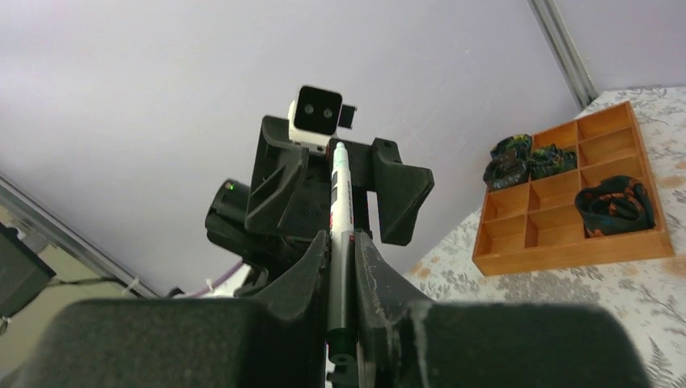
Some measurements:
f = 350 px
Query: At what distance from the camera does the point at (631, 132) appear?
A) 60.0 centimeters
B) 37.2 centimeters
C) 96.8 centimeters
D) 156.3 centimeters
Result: A
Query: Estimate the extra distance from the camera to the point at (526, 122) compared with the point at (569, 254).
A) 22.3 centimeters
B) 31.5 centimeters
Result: B
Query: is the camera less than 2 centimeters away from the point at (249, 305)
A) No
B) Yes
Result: A
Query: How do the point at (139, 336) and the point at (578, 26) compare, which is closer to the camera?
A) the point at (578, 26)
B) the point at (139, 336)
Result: B
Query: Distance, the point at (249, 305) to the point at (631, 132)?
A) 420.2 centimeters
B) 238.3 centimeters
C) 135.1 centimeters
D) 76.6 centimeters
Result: D
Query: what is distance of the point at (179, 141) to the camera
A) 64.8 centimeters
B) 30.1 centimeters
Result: A
